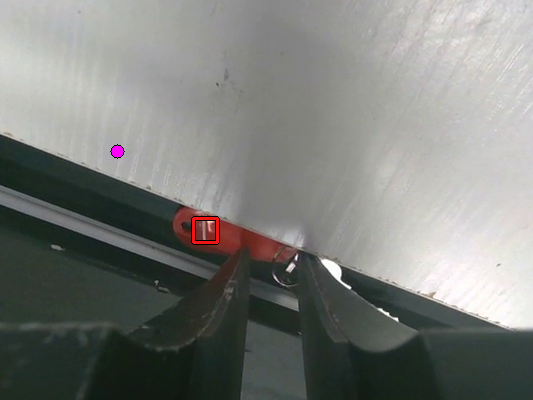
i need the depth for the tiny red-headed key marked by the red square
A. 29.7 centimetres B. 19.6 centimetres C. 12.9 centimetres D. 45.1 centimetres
C.
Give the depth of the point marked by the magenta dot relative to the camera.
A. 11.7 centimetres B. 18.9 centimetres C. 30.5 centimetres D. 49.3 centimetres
A.
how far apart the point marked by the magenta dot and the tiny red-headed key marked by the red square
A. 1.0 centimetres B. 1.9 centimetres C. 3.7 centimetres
C.
